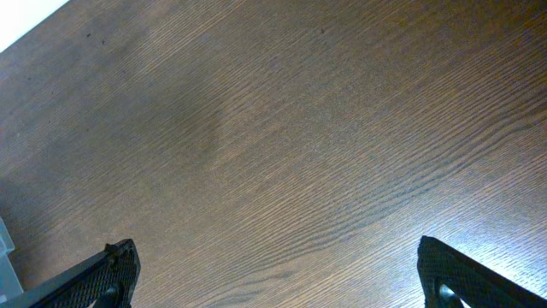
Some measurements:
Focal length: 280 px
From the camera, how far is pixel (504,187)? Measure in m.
0.25 m.
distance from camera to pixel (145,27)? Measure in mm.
331 mm.
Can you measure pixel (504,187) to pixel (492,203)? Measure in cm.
2 cm.
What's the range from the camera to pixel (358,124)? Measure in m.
0.28 m.
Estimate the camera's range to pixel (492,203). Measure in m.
0.25 m.
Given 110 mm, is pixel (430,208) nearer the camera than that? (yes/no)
No.
